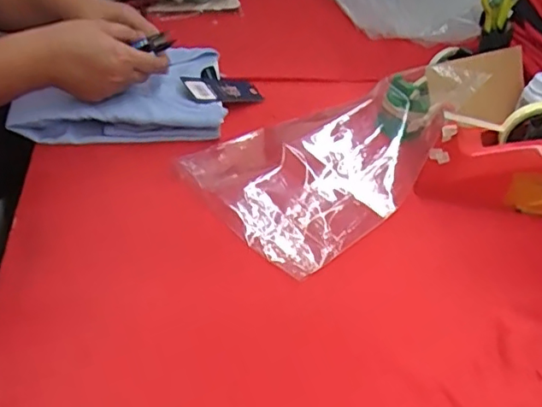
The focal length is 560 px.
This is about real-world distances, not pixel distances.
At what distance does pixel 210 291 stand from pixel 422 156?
0.284 meters

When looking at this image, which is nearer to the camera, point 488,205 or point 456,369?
point 456,369

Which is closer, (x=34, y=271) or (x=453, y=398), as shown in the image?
(x=453, y=398)

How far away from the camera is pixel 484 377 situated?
491 millimetres

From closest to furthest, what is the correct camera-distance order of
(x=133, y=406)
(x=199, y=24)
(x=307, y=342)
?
(x=133, y=406) < (x=307, y=342) < (x=199, y=24)

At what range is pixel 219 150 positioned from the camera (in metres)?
0.693

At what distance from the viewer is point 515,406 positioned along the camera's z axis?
478mm

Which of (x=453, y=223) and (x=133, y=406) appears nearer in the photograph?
(x=133, y=406)

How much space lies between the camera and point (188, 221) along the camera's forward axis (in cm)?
58.2

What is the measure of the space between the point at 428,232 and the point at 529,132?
6.22 inches

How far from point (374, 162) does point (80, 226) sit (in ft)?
1.082

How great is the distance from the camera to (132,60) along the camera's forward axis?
0.645m

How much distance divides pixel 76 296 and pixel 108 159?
20.4 centimetres

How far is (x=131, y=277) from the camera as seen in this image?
519mm

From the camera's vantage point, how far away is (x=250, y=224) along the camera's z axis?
1.965 feet

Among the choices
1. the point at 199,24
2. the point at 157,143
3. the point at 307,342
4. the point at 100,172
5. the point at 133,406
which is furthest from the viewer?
the point at 199,24

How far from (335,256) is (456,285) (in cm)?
12.2

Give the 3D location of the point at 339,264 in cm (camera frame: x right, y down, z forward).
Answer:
(6.9, 6.1, 56.6)

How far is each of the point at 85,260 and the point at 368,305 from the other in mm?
270

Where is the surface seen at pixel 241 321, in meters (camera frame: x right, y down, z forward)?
(-0.025, 0.102, 0.488)

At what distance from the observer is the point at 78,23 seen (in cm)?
64.1

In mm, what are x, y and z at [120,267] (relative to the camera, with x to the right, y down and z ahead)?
(-141, 59, 527)

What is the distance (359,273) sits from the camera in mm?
555
